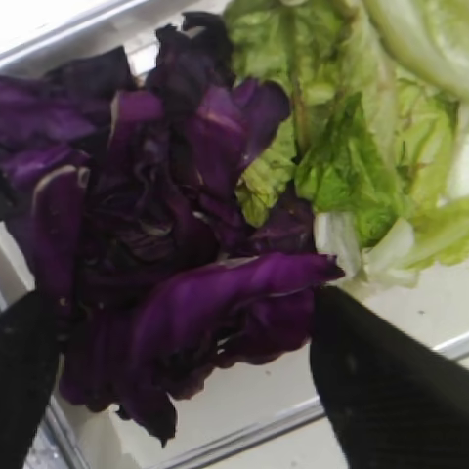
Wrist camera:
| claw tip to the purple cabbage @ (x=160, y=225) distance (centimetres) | 5.0 |
